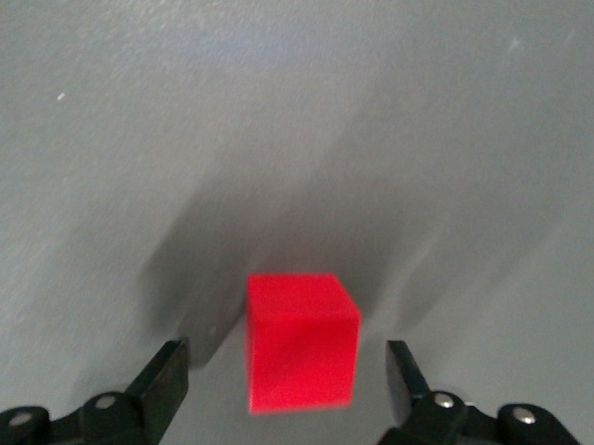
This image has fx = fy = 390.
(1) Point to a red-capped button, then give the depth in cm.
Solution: I can't answer that: there isn't a red-capped button in the photo.
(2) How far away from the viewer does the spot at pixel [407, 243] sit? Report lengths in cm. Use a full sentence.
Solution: Looking through the camera, the spot at pixel [407, 243] is about 16.3 cm away.
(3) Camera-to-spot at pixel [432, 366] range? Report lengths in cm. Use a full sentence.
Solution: From the viewpoint of this photo, the spot at pixel [432, 366] is 18.1 cm away.
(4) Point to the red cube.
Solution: [301, 341]
